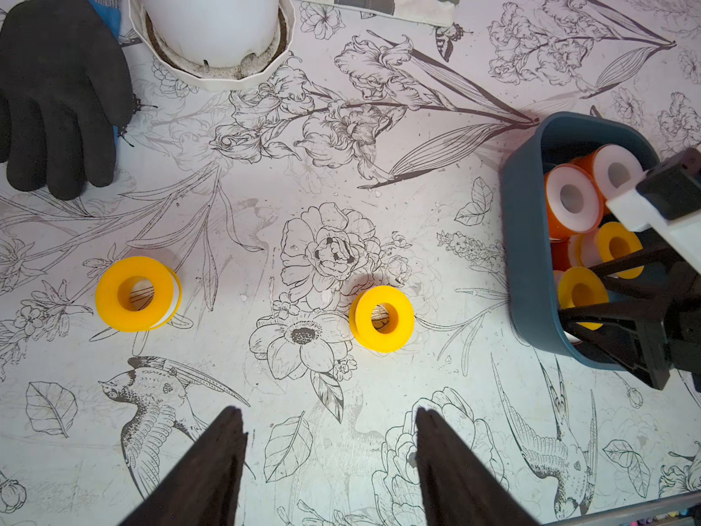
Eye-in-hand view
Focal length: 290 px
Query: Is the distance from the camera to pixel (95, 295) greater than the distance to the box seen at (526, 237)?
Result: no
